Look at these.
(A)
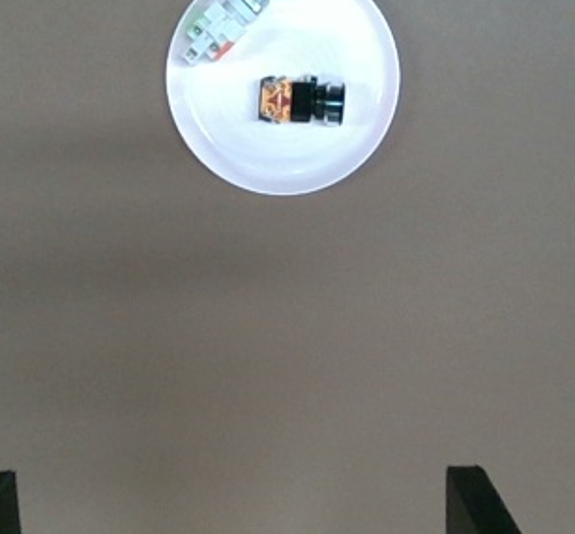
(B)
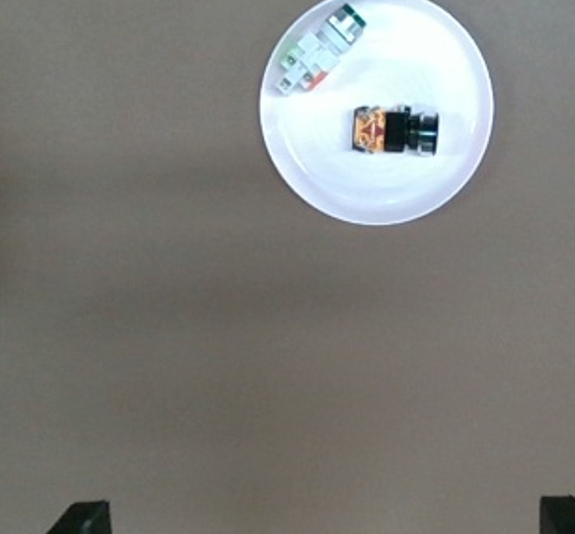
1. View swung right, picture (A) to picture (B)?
no
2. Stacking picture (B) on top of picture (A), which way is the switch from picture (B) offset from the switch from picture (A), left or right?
right
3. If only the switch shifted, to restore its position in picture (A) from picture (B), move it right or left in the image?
left
